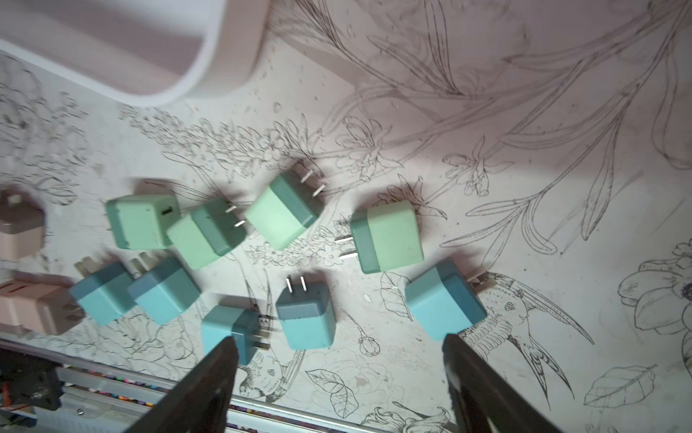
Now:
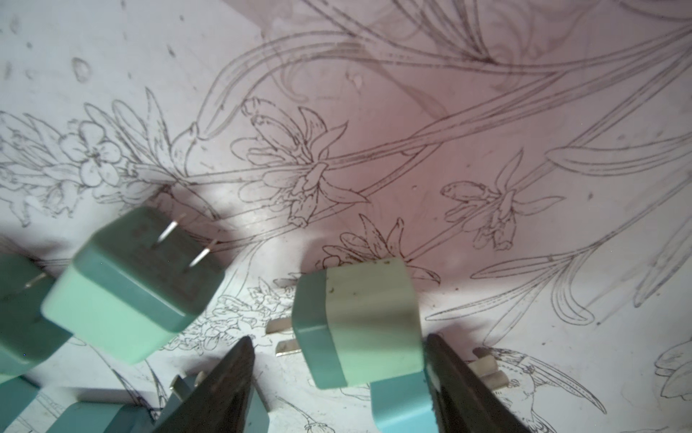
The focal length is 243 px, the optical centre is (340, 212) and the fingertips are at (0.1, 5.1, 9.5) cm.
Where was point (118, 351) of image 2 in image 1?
[274, 239]
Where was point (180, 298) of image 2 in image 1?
[309, 208]
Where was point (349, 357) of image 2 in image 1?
[379, 243]
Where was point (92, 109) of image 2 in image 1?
[276, 124]
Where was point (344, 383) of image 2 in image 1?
[378, 266]
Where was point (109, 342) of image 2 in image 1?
[272, 232]
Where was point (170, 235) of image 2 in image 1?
[304, 181]
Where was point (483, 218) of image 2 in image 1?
[468, 176]
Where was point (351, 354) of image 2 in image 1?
[380, 241]
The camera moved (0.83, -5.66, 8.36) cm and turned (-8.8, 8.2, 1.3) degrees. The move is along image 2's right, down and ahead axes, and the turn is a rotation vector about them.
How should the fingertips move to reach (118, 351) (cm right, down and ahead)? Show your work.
Same point in image 1: (274, 239)
Lens distortion: small
Corrected for the turn = (274, 239) rotated by (8.8, -8.2, -1.3) degrees = (236, 204)
Shift in y = 204 - 351 = -147 px
Pixels from centre = 204 - 212 = -8 px
Depth = (focal length * move down - pixels from centre * move ahead) / shift = (243 * (-5.66) - (-8) * 8.36) / (-147) = (-1375.38 - (-66.88)) / (-147) = -1308.5 / (-147) = 8.9 cm
Right of the camera ≈ -8.2 cm
Down from the camera ≈ 4.8 cm
Offset = (right, down, depth) - fingertips = (-8.2, 4.8, 8.9) - (0.1, 5.1, 9.5) = (-8.3, -0.3, -0.6) cm
Would closing now pinch that exact spot? no
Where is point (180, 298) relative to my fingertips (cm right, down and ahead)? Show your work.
Same point in image 1: (309, 208)
Lens distortion: small
Corrected for the turn = (309, 208) rotated by (8.8, -8.2, -1.3) degrees = (271, 171)
Shift in y = 171 - 298 = -127 px
Pixels from centre = 171 - 212 = -41 px
Depth = (focal length * move down - pixels from centre * move ahead) / shift = (243 * (-5.66) - (-41) * 8.36) / (-127) = (-1375.38 - (-342.76)) / (-127) = -1032.62 / (-127) = 8.1 cm
Right of the camera ≈ -5.3 cm
Down from the camera ≈ 2.7 cm
Offset = (right, down, depth) - fingertips = (-5.3, 2.7, 8.1) - (0.1, 5.1, 9.5) = (-5.4, -2.4, -1.4) cm
Would closing now pinch that exact spot? no
